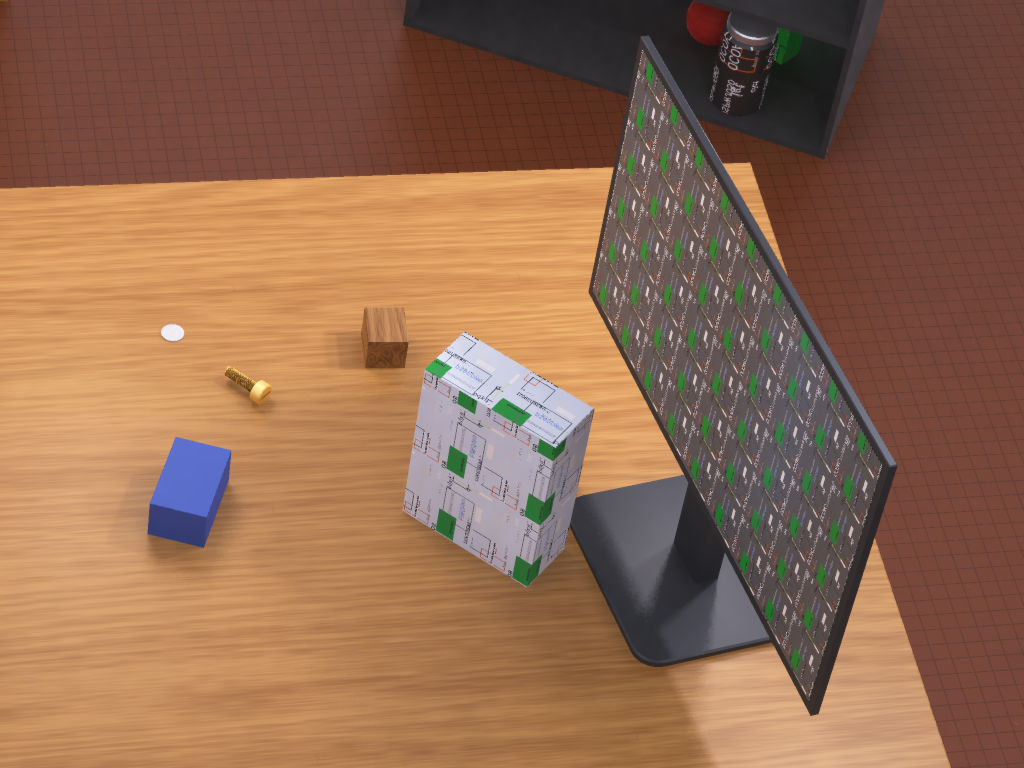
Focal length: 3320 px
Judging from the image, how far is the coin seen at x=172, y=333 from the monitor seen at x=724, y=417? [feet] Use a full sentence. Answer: distance from the coin seen at x=172, y=333 to the monitor seen at x=724, y=417 is roughly 2.1 feet
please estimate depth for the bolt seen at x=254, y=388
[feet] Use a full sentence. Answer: The z-distance from the camera to the bolt seen at x=254, y=388 is 11.0 feet.
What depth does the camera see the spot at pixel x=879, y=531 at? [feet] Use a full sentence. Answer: The spot at pixel x=879, y=531 sits 14.3 feet from the camera.
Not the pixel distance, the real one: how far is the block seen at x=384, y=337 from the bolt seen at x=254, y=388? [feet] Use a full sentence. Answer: The distance separating the block seen at x=384, y=337 and the bolt seen at x=254, y=388 is roughly 0.5 feet.
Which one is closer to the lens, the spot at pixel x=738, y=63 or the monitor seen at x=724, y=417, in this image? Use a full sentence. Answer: Looking at the spot at pixel x=738, y=63 and the monitor seen at x=724, y=417, the camera sits closer to the monitor seen at x=724, y=417.
